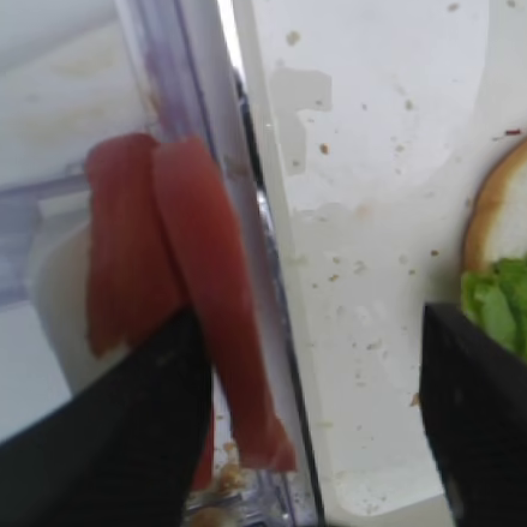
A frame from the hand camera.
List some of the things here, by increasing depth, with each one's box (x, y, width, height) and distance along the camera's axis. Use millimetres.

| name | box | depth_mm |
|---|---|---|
| red tomato slice | [154, 138, 141, 333] | 108 |
| red tomato slice | [85, 133, 105, 224] | 116 |

